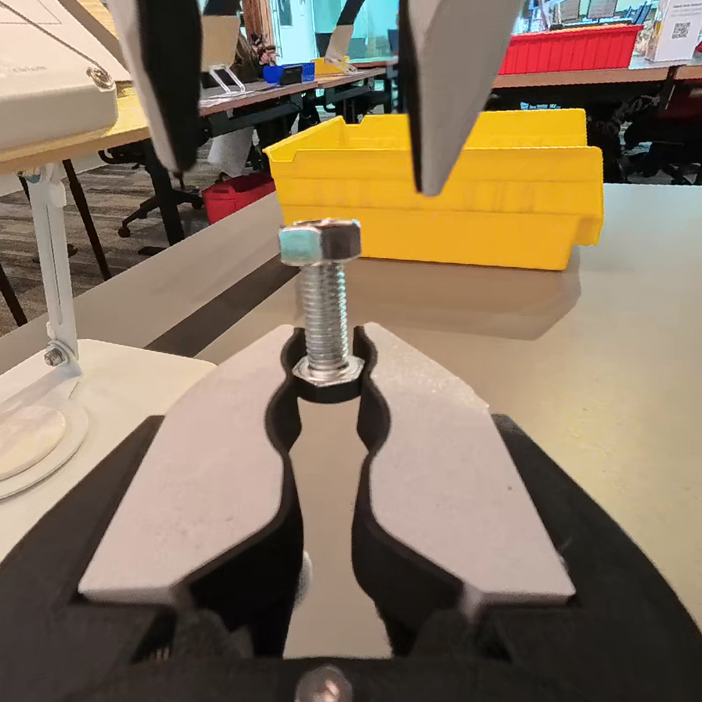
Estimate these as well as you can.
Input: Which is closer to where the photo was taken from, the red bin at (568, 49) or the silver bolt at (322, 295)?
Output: the silver bolt
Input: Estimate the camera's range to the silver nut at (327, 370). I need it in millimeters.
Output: approx. 108 millimeters
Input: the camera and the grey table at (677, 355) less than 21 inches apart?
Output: yes
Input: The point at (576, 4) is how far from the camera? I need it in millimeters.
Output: approx. 4347 millimeters
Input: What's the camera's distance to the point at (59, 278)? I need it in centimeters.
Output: approx. 27.5 centimeters
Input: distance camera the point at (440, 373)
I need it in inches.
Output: approx. 4.2 inches
